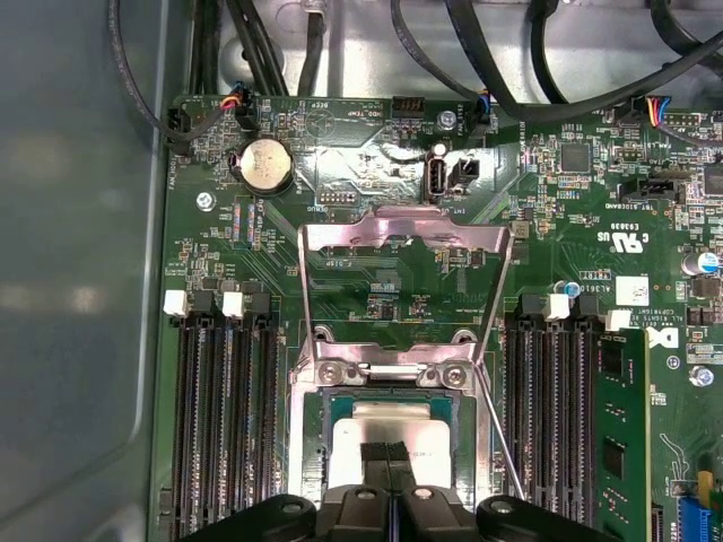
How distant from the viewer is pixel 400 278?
175mm

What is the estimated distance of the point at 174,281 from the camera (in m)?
0.174

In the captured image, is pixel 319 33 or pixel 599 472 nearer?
pixel 599 472

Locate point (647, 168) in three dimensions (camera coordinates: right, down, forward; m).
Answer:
(0.116, -0.043, 0.178)

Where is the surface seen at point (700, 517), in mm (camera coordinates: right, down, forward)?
(123, 88, 161)

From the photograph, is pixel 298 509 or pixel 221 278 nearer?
pixel 298 509

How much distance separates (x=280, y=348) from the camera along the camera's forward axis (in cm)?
17.1

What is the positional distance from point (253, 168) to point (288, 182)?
0.046 feet

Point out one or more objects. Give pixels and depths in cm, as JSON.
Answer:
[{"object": "cpu", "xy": [390, 424], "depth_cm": 16.1}, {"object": "motherboard socket", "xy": [311, 453], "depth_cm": 16.8}]

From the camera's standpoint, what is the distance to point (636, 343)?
14.5cm

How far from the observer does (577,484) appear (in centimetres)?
16.6

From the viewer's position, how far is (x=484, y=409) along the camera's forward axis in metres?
0.169

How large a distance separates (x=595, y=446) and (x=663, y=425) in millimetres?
32

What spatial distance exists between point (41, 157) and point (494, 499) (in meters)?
0.138

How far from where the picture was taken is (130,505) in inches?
6.24

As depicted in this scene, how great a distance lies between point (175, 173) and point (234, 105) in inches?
1.52

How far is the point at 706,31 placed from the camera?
0.647ft
